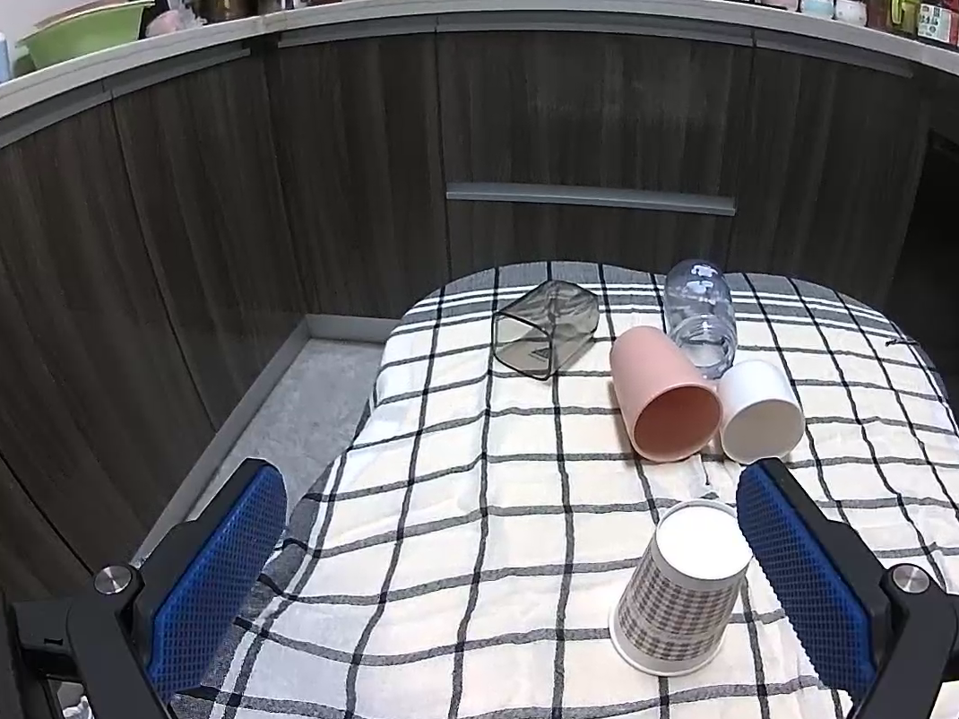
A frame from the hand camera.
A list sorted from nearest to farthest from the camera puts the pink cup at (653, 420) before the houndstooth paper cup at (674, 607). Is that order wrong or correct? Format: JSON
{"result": "wrong"}
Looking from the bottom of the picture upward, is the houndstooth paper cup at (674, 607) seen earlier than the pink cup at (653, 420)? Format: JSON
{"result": "yes"}
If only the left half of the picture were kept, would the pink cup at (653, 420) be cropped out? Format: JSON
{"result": "yes"}
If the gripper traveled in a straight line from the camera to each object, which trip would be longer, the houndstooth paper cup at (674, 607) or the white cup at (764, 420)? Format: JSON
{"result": "the white cup"}
